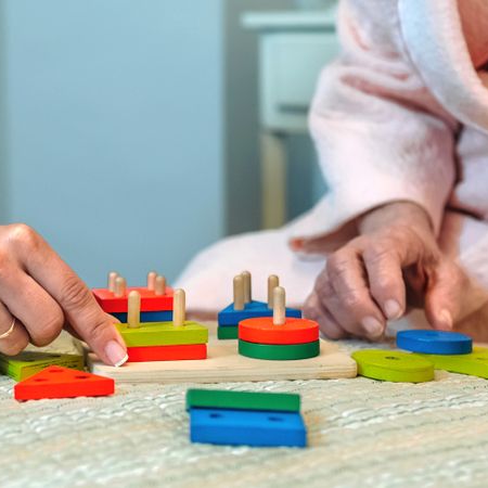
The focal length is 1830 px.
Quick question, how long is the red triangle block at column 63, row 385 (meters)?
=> 0.06 m
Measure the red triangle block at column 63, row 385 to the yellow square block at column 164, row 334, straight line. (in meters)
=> 0.09 m
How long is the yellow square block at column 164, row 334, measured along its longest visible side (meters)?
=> 0.05 m
